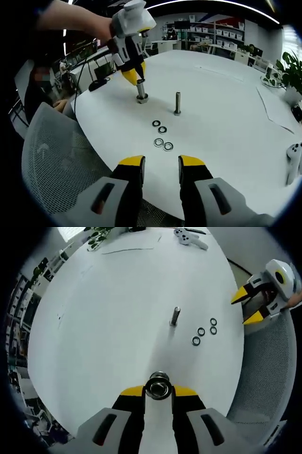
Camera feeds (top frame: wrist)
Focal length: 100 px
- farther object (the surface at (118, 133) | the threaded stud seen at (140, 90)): The threaded stud seen at (140, 90)
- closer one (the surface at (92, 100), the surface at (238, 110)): The surface at (238, 110)
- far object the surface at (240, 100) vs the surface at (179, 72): The surface at (179, 72)
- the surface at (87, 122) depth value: 26.4 centimeters
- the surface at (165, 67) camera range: 51.0 centimeters
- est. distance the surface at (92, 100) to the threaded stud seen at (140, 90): 24.9 centimeters
